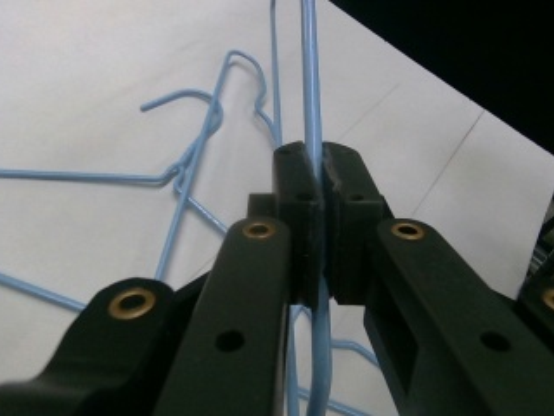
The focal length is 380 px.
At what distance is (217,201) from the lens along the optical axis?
0.904 feet

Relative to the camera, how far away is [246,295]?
0.202ft

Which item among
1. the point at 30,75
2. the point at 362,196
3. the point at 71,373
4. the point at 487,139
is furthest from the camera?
the point at 487,139

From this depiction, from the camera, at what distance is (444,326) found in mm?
54

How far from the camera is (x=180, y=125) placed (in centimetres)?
30.4

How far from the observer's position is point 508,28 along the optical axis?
0.76 m

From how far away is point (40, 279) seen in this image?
8.58 inches

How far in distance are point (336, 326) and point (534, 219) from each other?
24.6 centimetres

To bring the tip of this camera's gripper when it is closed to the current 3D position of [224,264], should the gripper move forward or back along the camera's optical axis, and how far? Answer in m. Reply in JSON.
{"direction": "back", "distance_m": 0.038}

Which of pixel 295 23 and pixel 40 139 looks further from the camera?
pixel 295 23

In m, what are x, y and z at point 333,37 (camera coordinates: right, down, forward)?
(0.065, -0.197, 0.431)

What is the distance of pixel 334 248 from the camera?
3.56 inches

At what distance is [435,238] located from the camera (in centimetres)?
7.7

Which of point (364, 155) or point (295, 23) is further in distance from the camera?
point (295, 23)

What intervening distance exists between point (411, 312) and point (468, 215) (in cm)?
31.2

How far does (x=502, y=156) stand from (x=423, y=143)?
0.10 meters

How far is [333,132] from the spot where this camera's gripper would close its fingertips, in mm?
252

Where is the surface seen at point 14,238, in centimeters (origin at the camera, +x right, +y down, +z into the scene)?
(-15.6, 1.8, 22.6)

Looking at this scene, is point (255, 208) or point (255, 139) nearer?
point (255, 208)

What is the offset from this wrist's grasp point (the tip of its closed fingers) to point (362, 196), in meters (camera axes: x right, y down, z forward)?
(0.012, 0.002, -0.019)

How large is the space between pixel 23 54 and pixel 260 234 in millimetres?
321

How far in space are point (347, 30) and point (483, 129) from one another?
0.20 metres

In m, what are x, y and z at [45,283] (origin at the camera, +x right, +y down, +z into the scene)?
(-0.132, 0.043, 0.218)

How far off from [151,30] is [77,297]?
258 mm

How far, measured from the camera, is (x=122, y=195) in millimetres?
259

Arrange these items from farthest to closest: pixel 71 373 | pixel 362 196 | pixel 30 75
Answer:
1. pixel 30 75
2. pixel 362 196
3. pixel 71 373

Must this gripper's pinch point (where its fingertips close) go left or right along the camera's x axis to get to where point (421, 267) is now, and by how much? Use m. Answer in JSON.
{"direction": "right", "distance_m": 0.019}
